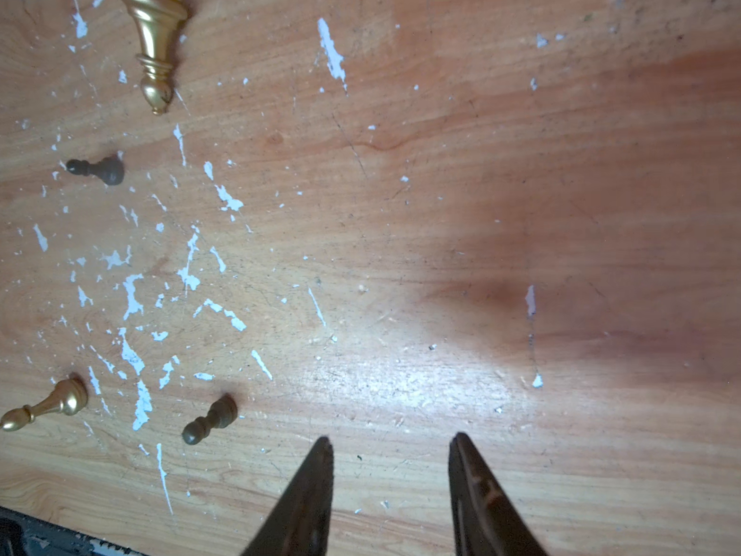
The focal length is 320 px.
In an unaltered print of this photo, which half, left or right, should you tell a friend to check for the gold pawn at (x=156, y=28)? Left.
Suppose a robot drags the dark pawn at (x=222, y=413) a little to the right. Relative to the image, is that toward the centre or away from the centre? Toward the centre.
Would a gripper starting at the right edge of the image have more or less risk of hitting the gold pawn at (x=156, y=28) than one at the left edge? Less.
If your eyes travel down the frame, which of the dark pawn at (x=222, y=413) or the gold pawn at (x=156, y=28) is the final one they meet? The dark pawn.
